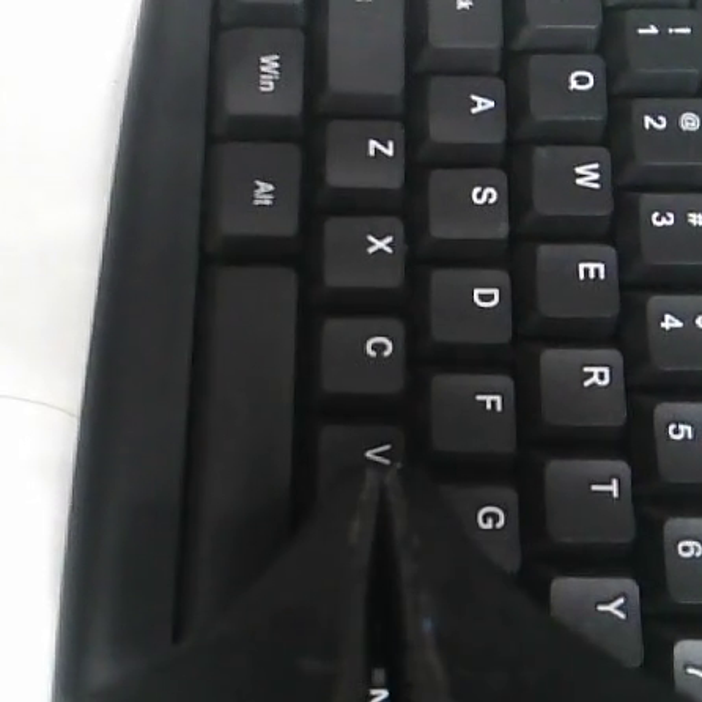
Q: Aligning with the keyboard seen at column 534, row 252. Lateral correction? Vertical correction? Answer in millimeters. Use a full sentence.
A: To aim the arm at the keyboard seen at column 534, row 252, jog it 28 mm right and 42 mm up.
Q: What is the remaining forward travel for the fingers to reach the keyboard seen at column 534, row 252? Answer in millimeters. Use a full sentence.
A: Projected onto the approach axis, the distance from the fingertips to the keyboard seen at column 534, row 252 comes to 32 mm.
